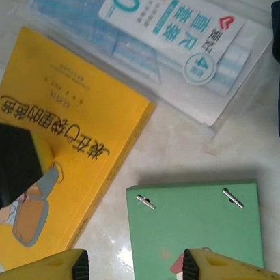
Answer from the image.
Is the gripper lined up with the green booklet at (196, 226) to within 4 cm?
nope
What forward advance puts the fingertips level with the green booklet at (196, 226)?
Still 7.6 cm.
